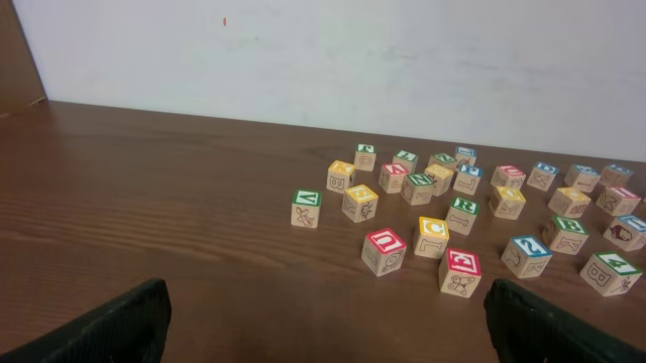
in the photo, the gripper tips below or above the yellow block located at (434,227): below
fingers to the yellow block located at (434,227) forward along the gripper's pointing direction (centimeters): 21.5
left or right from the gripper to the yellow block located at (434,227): right
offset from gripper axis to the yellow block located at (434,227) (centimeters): right: 11.4 and down: 12.0
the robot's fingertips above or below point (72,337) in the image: above
